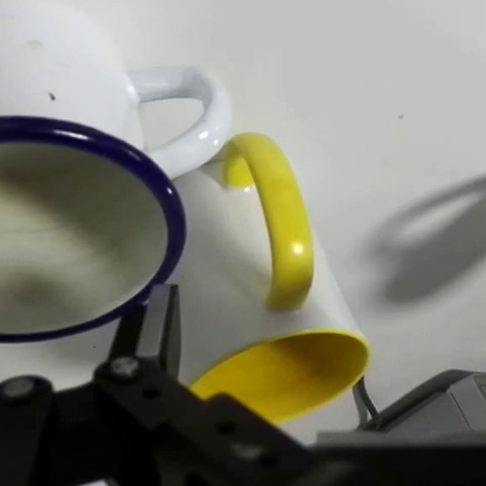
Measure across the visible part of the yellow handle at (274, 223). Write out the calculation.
Real size ~ 7.0 cm
Opposite edges: (244, 133), (301, 303)
Apparent size = sqrt((301 - 244)**2 + (303 - 133)**2) = 179 px
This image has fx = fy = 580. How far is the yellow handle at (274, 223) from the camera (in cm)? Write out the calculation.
Distance = focal length * real size / apparent size = 580 * 7.0 / 179 = 22.7 cm
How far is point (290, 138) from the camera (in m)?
0.27
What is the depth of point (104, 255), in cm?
20.7
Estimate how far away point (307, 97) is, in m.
0.25
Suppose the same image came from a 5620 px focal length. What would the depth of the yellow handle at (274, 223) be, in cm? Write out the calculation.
Distance = focal length * real size / apparent size = 5620 * 7.0 / 179 = 219.8 cm
